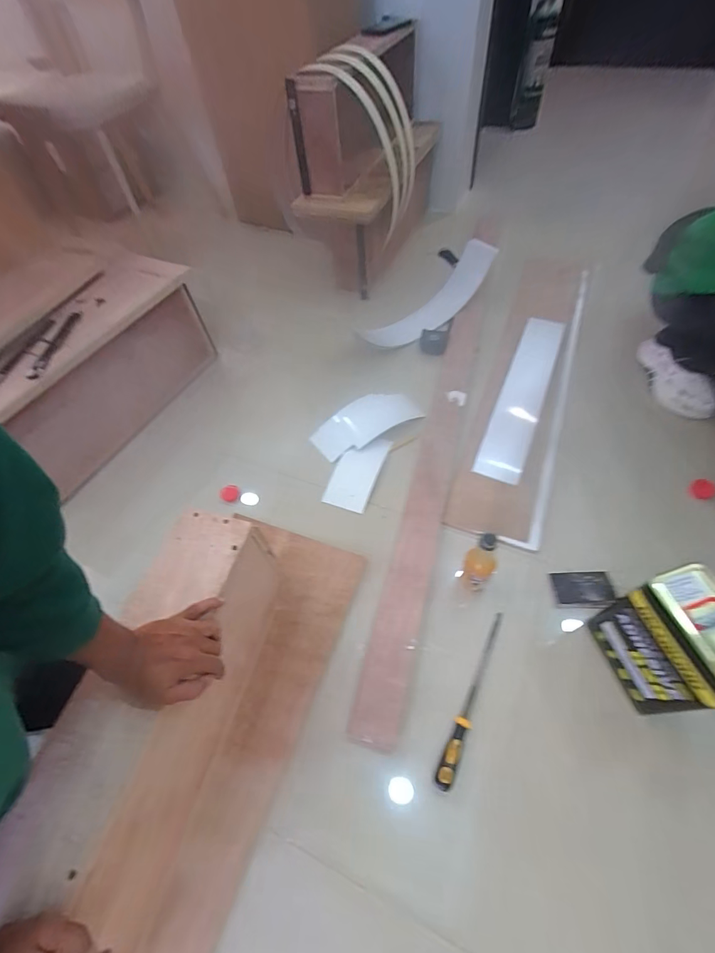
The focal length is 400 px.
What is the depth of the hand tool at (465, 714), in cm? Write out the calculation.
Opposite edges: (497, 613), (443, 792)
Real span parallel to the image plane ≈ 32.7 cm
Span in the image = √((497 - 443)² + (792 - 613)²) = 187 px
Distance = focal length × real span / span in the image = 400 × 32.7 / 187 = 69.9 cm
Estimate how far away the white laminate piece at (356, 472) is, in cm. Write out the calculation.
Opposite edges: (380, 439), (349, 511)
Real span parallel to the image plane ≈ 19.4 cm
Span in the image = √((380 - 349)² + (511 - 439)²) = 78 px
Distance = focal length × real span / span in the image = 400 × 19.4 / 78 = 99.5 cm
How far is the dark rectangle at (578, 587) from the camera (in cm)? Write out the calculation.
Opposite edges: (551, 591), (614, 589)
Real span parallel to the image plane ≈ 12.3 cm
Span in the image = √((614 - 551)² + (591 - 589)²) = 63 px
Distance = focal length × real span / span in the image = 400 × 12.3 / 63 = 78.1 cm
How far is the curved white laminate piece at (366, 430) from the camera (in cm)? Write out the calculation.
Opposite edges: (315, 448), (408, 398)
Real span parallel to the image plane ≈ 28.4 cm
Span in the image = √((408 - 315)² + (448 - 398)²) = 106 px
Distance = focal length × real span / span in the image = 400 × 28.4 / 106 = 107.2 cm
